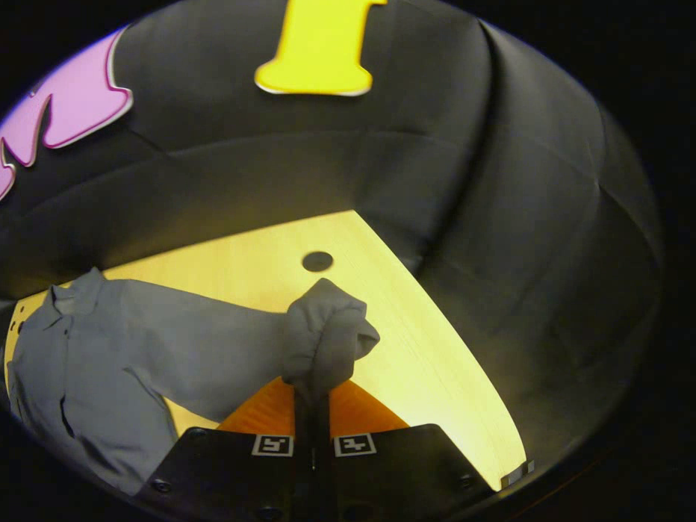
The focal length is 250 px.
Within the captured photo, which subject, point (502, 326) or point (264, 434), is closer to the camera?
point (264, 434)

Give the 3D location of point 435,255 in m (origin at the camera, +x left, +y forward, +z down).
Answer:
(-0.204, 0.533, -0.017)

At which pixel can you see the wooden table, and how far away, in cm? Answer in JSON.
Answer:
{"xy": [420, 352], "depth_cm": 26.0}

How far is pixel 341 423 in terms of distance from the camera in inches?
3.04

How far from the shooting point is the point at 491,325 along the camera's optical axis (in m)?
0.50

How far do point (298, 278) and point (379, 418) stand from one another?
26.9 centimetres

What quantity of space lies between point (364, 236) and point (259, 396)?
343mm

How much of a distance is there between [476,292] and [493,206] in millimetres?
225

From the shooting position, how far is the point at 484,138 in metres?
0.32

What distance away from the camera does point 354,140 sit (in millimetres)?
304

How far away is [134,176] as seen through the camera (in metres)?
0.19

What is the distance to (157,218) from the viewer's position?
10.33 inches

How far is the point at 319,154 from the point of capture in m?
0.30

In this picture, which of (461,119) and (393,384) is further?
(461,119)

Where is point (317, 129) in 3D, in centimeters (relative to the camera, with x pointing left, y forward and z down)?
(3.2, 26.6, -19.4)

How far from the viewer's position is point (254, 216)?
0.36 metres

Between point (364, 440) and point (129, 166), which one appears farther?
point (129, 166)

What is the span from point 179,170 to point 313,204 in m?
0.23
